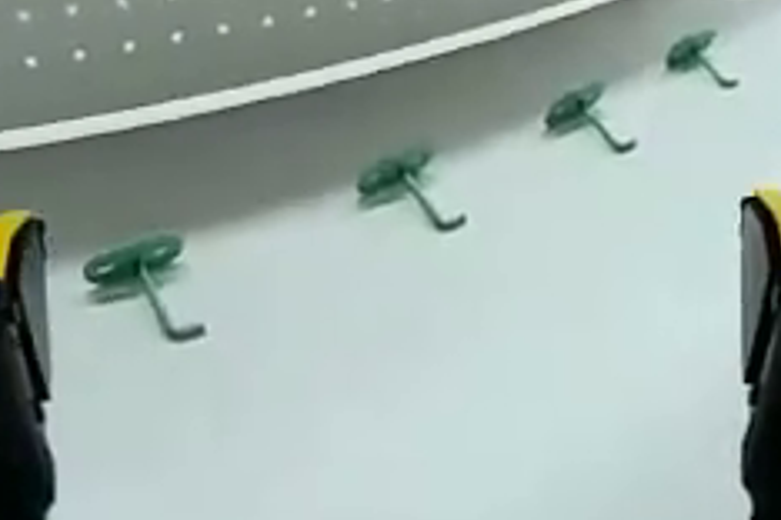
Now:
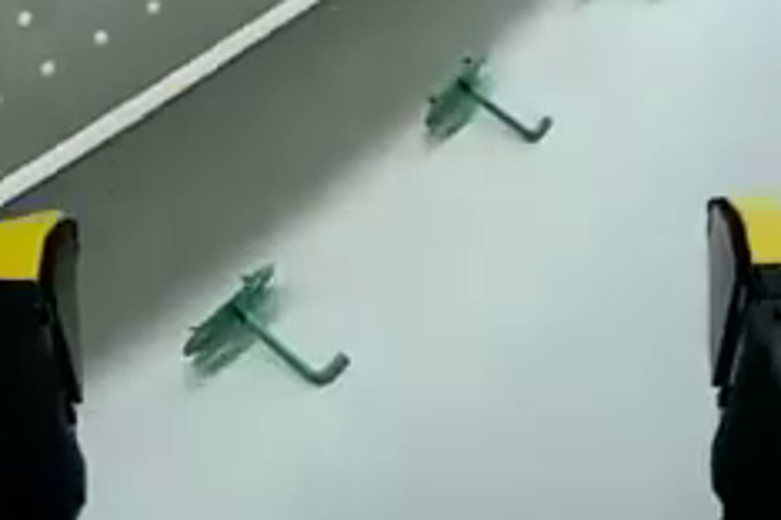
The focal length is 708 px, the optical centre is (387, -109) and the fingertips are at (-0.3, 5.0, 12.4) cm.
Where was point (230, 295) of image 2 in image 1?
[134, 243]
